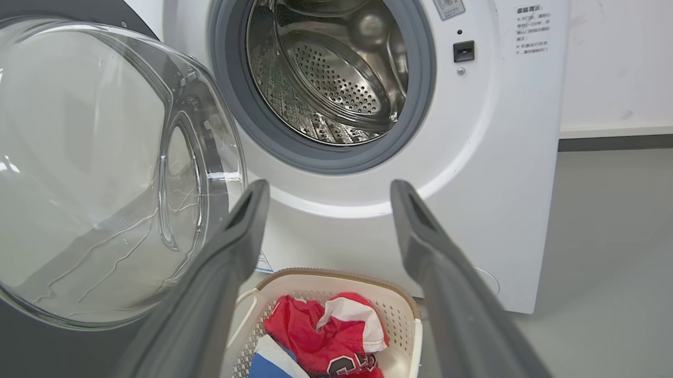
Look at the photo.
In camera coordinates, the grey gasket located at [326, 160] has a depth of 525 millimetres.
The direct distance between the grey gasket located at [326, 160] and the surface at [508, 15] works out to 319 millimetres.
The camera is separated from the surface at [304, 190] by 576 millimetres.
